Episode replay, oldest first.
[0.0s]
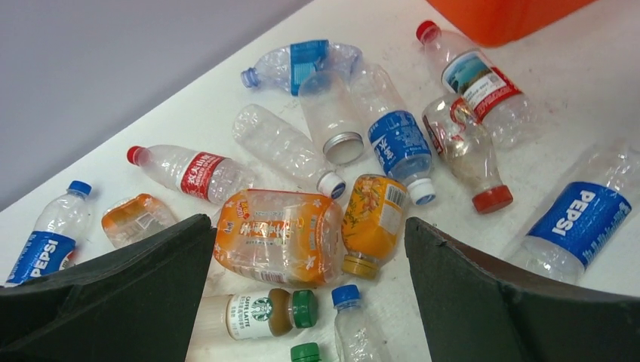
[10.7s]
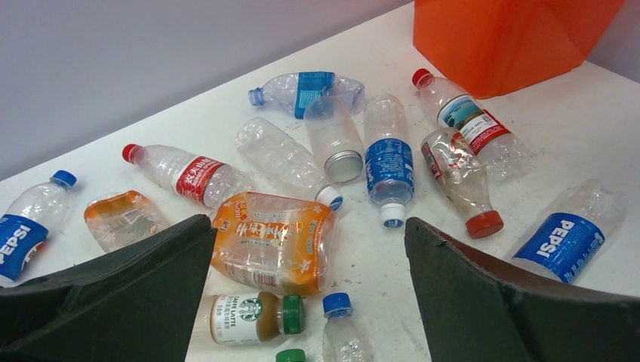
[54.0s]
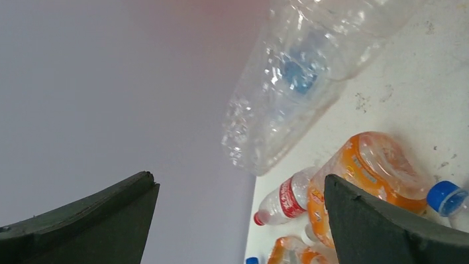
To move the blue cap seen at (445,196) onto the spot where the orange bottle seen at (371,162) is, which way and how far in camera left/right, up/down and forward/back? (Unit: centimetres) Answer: left: 4.5 cm, up: 2.7 cm, forward: 5.2 cm
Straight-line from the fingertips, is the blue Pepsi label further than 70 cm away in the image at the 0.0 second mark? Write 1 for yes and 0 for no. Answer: 0
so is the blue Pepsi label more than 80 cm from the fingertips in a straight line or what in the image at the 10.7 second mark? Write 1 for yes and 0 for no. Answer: 0
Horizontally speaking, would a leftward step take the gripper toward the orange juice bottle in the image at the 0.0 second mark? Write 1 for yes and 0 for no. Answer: 0
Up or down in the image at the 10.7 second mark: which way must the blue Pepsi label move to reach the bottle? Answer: up
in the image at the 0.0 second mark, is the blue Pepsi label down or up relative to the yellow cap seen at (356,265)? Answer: up
